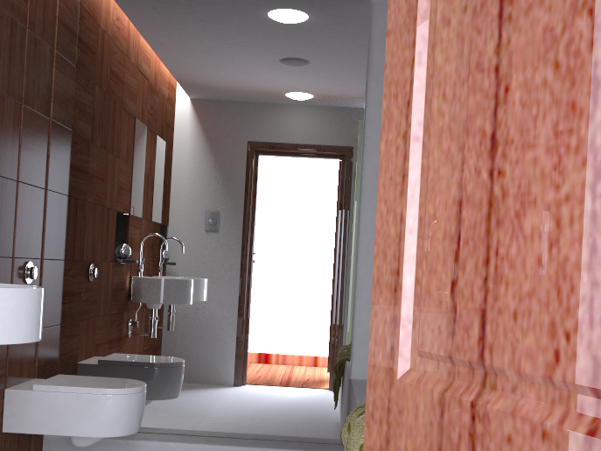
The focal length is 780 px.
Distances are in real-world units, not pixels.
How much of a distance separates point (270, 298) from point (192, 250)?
45 centimetres

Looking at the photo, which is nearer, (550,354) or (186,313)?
(550,354)

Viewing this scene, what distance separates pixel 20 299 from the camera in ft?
7.62

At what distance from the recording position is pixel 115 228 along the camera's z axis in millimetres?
3843

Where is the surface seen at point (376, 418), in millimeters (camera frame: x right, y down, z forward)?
(107, 270, 1076)

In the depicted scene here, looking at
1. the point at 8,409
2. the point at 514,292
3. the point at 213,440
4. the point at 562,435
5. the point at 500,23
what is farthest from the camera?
the point at 213,440

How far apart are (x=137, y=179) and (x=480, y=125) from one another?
3.11 metres

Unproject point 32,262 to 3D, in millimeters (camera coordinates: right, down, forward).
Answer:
(-1181, 163, 3438)

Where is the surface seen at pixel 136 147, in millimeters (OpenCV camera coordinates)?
(-806, -382, 3863)

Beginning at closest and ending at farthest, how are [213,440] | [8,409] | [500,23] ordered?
[500,23], [8,409], [213,440]

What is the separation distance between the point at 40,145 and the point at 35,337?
4.38ft

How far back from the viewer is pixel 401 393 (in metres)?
1.02

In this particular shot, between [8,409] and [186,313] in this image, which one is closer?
[8,409]

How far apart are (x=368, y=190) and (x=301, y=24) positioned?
2.88 ft

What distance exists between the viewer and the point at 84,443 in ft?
10.8

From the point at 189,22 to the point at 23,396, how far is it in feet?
6.36

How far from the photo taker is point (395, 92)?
1.10 meters

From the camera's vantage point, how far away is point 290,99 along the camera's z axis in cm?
385

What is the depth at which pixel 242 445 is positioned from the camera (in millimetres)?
3637

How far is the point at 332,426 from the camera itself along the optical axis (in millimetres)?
3751

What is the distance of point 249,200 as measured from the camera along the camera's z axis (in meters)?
3.83

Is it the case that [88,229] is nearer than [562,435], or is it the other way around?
[562,435]

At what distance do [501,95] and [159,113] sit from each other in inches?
124
